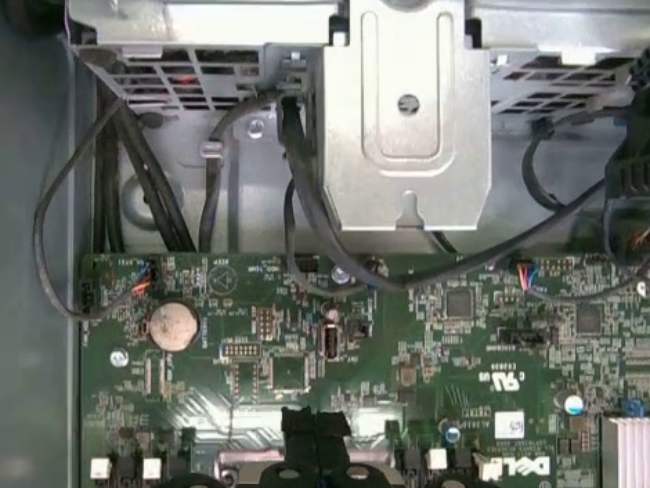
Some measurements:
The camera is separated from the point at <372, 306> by 24.1 cm.
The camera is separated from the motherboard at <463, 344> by 24.6 cm.
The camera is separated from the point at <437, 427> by 24.5 cm.
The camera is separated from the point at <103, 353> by 22.9 cm.
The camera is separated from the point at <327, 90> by 15.5 cm.
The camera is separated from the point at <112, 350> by 22.9 cm.
